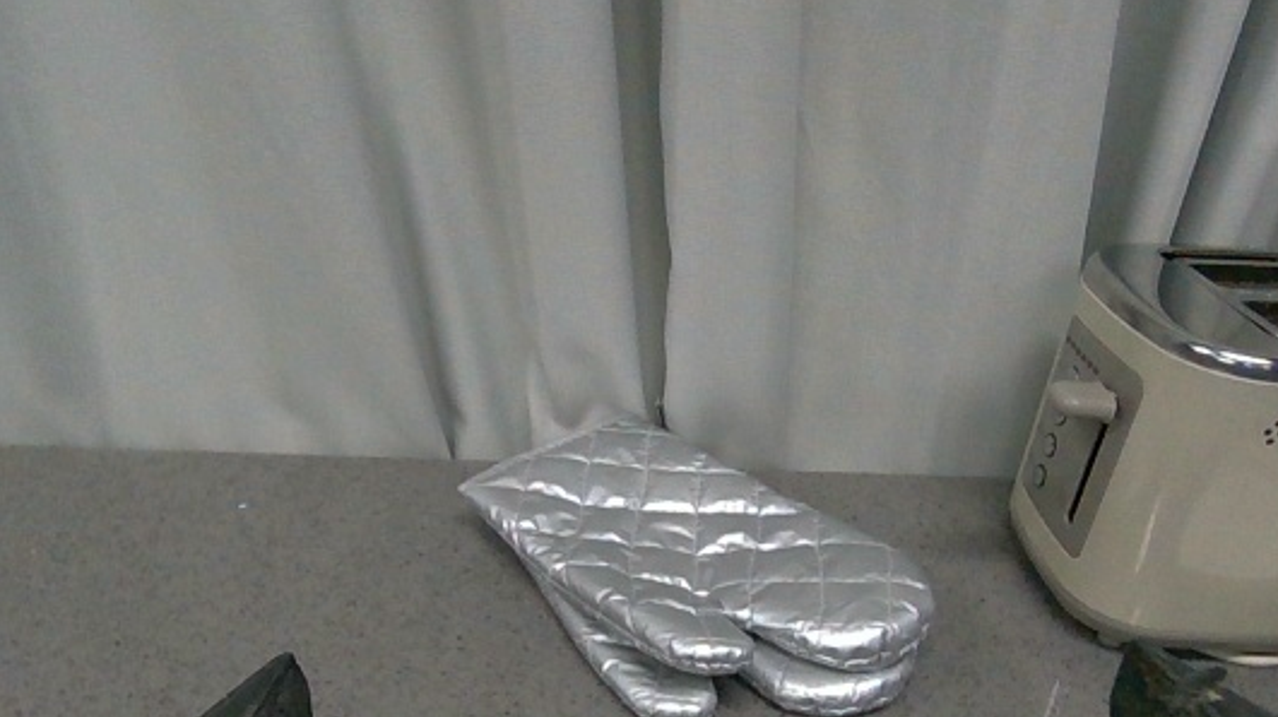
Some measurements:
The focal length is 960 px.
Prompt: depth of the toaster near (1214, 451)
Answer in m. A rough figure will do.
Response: Roughly 0.45 meters.

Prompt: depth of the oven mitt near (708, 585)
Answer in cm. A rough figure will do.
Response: Roughly 53 centimeters.

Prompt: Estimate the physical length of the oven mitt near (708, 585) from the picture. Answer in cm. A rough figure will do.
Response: Roughly 28 centimeters.

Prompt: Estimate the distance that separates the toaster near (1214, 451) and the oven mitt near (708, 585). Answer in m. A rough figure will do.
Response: Roughly 0.26 meters.

